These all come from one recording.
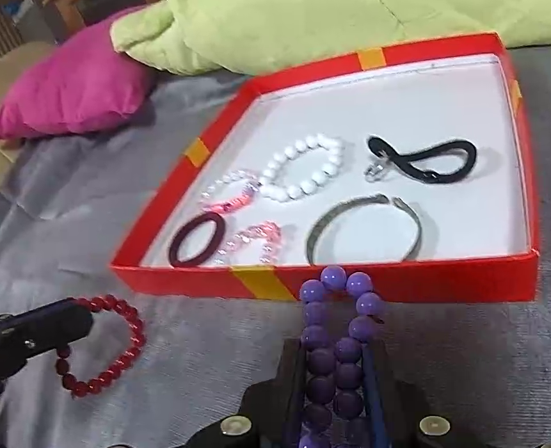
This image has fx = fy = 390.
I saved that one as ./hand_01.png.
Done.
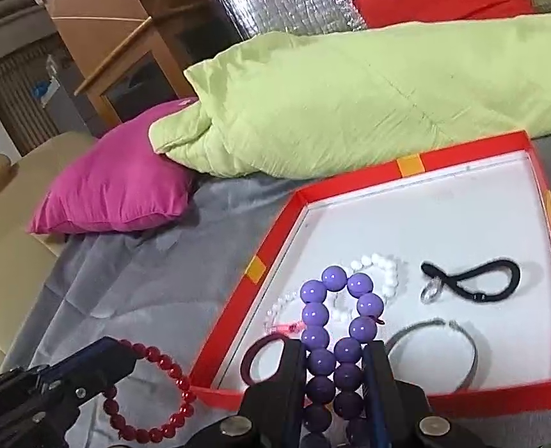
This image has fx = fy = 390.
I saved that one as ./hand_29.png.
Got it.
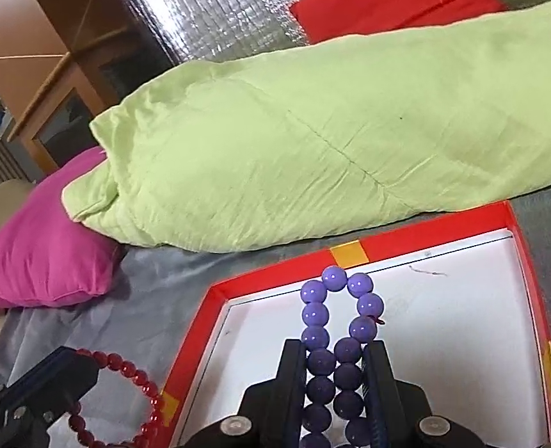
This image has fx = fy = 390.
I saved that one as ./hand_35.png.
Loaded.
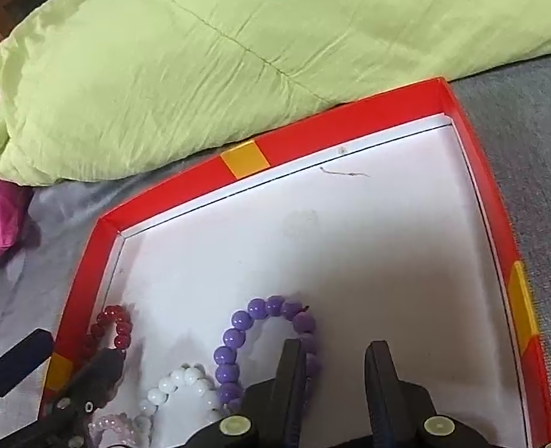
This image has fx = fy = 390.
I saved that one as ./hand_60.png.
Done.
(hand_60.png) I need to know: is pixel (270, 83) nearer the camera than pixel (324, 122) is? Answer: no
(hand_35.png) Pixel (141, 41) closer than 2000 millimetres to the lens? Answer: yes
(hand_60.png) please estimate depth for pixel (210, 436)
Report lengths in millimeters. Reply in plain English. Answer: It's roughly 71 millimetres from the lens.
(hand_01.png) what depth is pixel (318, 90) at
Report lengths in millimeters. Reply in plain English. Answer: I'd estimate 388 millimetres.
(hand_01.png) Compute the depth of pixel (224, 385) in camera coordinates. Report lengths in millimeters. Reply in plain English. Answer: It's about 185 millimetres away.
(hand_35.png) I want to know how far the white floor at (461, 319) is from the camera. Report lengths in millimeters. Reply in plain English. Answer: Depth: 209 millimetres.
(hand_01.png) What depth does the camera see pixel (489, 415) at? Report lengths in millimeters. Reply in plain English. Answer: Around 116 millimetres.
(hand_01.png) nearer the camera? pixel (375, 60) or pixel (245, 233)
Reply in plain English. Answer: Pretty sure it's pixel (245, 233).
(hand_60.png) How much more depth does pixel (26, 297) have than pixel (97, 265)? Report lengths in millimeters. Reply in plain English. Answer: About 139 millimetres further away.
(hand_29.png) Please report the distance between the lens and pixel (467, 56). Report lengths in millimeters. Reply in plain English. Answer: Roughly 368 millimetres from the viewpoint.
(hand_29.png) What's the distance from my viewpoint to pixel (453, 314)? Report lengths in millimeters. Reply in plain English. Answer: Depth: 227 millimetres.
